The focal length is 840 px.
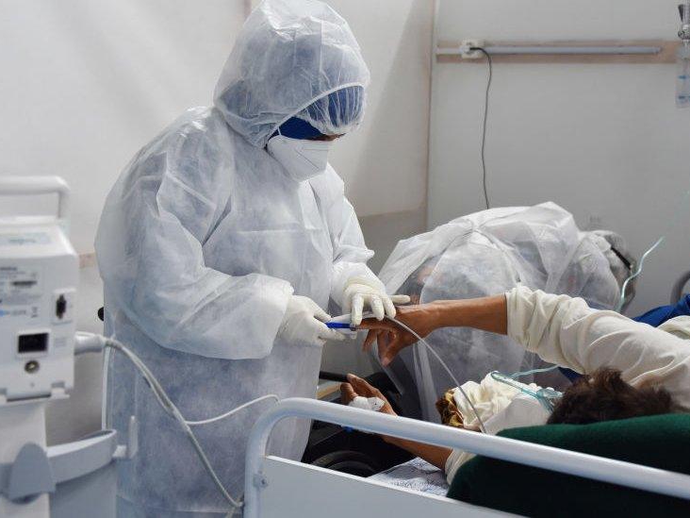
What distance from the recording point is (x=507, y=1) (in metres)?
3.26

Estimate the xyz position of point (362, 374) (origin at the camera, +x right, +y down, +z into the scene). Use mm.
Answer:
(66, 432, 3164)

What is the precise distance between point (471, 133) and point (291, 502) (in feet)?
7.54

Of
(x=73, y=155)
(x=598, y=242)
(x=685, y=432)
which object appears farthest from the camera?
(x=598, y=242)

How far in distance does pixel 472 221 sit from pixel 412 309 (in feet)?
2.79

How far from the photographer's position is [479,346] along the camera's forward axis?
238 cm

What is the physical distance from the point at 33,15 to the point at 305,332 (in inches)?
36.1

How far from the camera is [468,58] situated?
3330 mm

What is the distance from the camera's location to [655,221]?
9.99 ft

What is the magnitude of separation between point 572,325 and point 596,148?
167 centimetres

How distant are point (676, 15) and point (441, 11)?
94 centimetres

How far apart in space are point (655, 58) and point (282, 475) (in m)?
2.24

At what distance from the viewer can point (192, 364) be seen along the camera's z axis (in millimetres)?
1701

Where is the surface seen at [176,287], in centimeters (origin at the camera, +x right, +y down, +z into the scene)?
(-31, 5, 156)

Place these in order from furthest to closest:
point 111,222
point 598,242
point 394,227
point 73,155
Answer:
point 394,227 → point 598,242 → point 73,155 → point 111,222

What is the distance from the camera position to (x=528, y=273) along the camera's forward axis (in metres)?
2.49

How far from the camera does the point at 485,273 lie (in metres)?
2.42

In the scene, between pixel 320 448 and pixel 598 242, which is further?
pixel 598 242

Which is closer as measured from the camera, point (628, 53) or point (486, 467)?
point (486, 467)

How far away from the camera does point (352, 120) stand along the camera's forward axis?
5.78ft

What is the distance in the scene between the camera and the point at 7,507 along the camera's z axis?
3.25 feet

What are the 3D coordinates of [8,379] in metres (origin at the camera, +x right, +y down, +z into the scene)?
(-0.37, 0.13, 0.94)

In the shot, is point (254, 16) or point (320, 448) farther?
point (320, 448)
